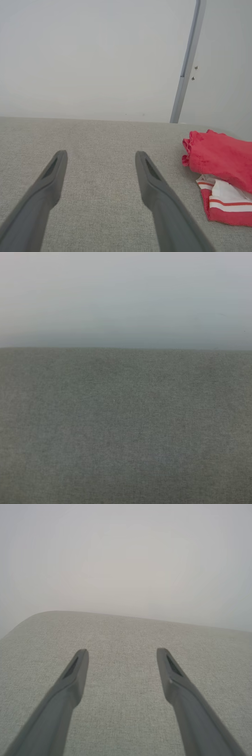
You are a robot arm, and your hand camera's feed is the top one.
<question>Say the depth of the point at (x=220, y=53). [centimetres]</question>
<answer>65.4cm, roughly.</answer>
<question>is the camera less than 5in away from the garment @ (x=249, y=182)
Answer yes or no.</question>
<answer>no</answer>
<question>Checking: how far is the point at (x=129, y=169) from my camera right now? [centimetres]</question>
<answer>Roughly 28.6cm.</answer>
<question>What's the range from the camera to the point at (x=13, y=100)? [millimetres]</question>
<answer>It's about 569mm away.</answer>
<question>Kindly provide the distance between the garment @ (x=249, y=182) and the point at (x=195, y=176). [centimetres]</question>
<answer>Best guess: 6.8cm.</answer>
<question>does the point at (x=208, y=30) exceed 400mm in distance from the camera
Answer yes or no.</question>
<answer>yes</answer>
